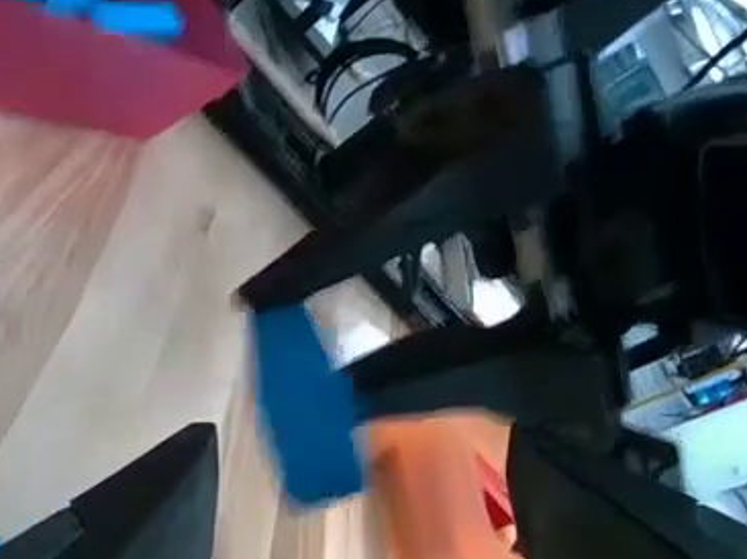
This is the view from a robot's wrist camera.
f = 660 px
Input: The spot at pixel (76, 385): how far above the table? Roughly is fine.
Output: 0.00 meters.
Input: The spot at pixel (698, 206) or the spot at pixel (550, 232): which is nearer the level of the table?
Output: The spot at pixel (550, 232).
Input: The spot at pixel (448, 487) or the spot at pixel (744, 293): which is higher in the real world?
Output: The spot at pixel (744, 293).
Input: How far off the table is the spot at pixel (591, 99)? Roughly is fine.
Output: 0.20 meters.
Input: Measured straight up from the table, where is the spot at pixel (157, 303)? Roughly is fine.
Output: 0.00 meters.
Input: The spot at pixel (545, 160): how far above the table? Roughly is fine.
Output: 0.19 meters.
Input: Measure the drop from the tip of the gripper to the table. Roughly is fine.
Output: 0.15 meters.
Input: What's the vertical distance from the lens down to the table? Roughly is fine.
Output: 0.20 meters.
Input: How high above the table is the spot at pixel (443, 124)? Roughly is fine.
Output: 0.17 meters.
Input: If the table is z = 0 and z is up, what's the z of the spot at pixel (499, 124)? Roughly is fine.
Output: 0.18 meters.
